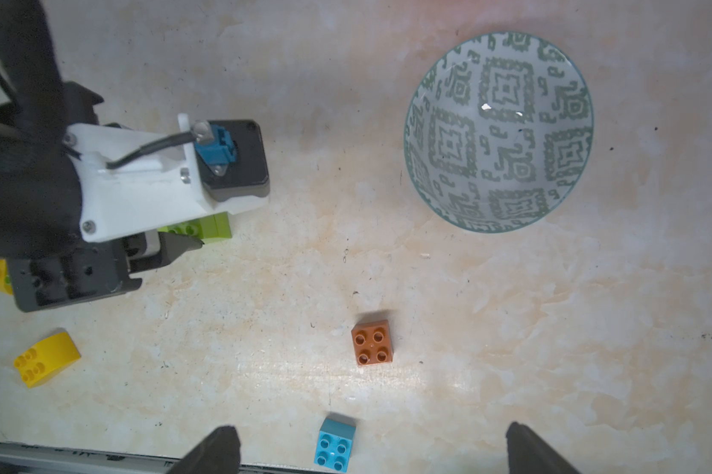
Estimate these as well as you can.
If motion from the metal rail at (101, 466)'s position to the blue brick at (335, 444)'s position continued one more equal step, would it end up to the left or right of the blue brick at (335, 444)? right
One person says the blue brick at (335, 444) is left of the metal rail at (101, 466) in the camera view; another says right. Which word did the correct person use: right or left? right
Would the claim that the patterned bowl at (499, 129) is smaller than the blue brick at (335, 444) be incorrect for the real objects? yes
